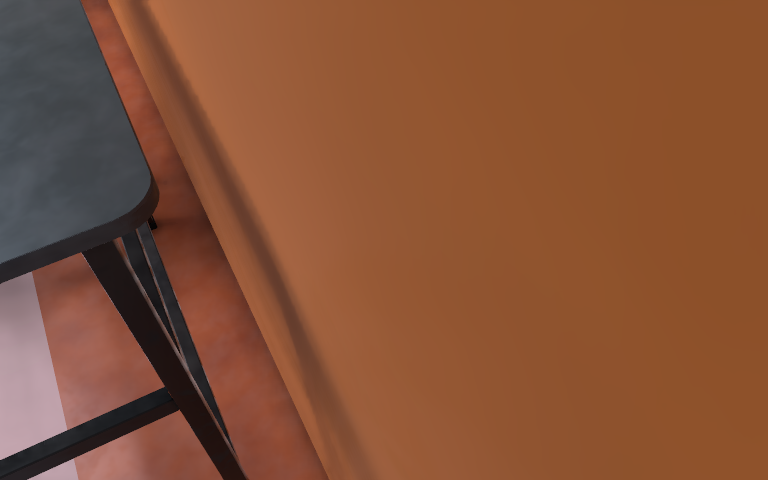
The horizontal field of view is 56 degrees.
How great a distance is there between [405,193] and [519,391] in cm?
5.3

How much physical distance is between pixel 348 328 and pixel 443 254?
0.18m

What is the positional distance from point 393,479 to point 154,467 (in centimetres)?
87.7

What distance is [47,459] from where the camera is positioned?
71.2 centimetres

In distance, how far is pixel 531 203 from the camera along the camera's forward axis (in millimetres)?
114

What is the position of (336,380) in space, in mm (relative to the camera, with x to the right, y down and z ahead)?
(-31, 93, 475)

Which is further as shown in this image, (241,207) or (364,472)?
(241,207)

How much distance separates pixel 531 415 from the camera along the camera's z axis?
153 millimetres

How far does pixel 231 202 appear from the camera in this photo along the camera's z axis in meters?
0.72

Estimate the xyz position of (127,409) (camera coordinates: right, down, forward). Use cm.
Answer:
(-26.3, 17.4, 73.6)

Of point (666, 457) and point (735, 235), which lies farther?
point (666, 457)

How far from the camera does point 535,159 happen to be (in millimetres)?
107

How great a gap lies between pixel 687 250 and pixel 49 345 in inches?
55.82

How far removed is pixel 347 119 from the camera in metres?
0.20

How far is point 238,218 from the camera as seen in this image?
714 mm

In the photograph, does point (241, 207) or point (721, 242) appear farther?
point (241, 207)

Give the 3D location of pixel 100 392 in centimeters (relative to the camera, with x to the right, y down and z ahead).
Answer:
(-49.7, 26.7, 125.6)

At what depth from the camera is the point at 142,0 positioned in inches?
29.49

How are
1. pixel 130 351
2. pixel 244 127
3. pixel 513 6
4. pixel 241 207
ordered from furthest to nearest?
pixel 130 351 → pixel 241 207 → pixel 244 127 → pixel 513 6

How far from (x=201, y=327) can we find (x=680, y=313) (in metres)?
1.30

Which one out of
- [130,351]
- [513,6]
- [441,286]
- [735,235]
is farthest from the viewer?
[130,351]

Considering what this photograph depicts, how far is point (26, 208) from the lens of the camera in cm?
50.1

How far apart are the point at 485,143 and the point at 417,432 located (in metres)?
0.18
